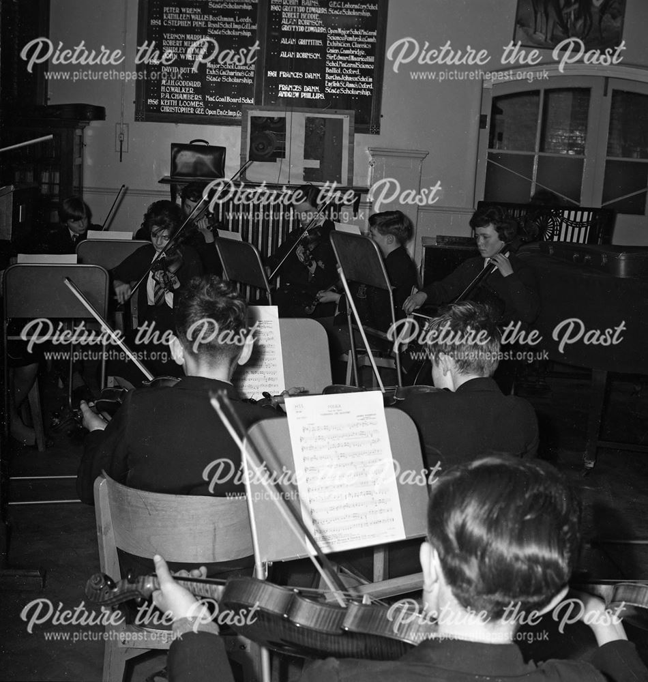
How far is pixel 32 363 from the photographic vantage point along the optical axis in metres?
3.42

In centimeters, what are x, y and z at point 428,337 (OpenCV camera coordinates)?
(27, -1, 203)

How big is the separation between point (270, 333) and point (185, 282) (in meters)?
1.37

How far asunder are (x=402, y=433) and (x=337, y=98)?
4.92 meters

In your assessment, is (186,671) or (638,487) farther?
(638,487)

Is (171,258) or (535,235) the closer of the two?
(171,258)

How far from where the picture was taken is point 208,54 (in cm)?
594

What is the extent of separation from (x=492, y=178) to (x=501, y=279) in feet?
9.81

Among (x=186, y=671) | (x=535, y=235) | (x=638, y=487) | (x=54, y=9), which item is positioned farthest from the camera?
(x=54, y=9)

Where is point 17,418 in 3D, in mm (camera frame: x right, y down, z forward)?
(-1368, 345, 3535)

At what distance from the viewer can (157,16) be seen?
585cm

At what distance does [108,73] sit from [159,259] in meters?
2.86

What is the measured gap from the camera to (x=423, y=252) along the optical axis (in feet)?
15.3

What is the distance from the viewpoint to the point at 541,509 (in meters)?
0.82

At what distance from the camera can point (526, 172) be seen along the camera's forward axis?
6285mm

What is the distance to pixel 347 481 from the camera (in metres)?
1.48

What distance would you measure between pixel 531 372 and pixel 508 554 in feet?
14.4

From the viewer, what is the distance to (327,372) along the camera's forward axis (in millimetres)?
2500

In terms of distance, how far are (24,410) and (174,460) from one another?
2405mm

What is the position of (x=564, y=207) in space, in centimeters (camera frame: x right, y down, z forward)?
(154, -86, 509)

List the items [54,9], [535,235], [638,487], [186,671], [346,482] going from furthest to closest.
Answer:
[54,9] > [535,235] > [638,487] > [346,482] > [186,671]

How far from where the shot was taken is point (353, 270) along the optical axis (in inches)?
133

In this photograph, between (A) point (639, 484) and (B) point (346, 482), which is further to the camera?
(A) point (639, 484)
